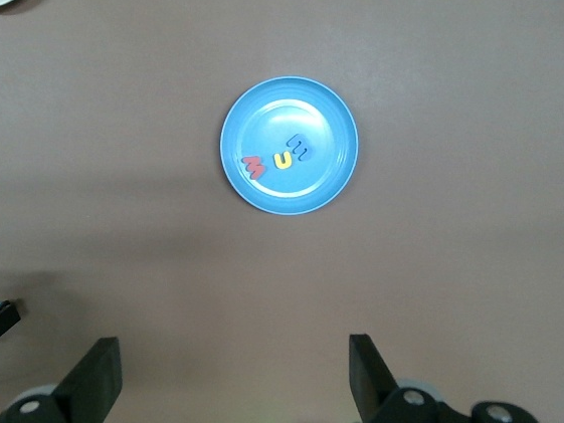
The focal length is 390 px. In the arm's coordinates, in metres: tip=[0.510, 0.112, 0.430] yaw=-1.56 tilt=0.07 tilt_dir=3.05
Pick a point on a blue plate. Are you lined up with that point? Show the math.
Blue plate: pixel (290, 133)
Spot straight below the gripper: (253, 186)
Offset right in the picture ≈ 0.054 m
Offset up in the picture ≈ 0.077 m
Picture right, in the arm's axes = (cos(yaw), sin(yaw)) = (cos(-1.56), sin(-1.56)) = (0.011, -1.000)
Picture up, in the arm's axes = (-sin(yaw), cos(yaw)) = (1.000, 0.011)
Move = offset right * picture right + offset up * picture up = 0.054 * (0.011, -1.000) + 0.077 * (1.000, 0.011) = (0.078, -0.053) m
Goal = tip + move = (0.510, 0.112) + (0.078, -0.053) = (0.588, 0.059) m
Length of the move = sqrt(0.078^2 + (-0.053)^2) = 0.094 m
Lined up (within 0.02 m)? 0.094 >= 0.02, so no
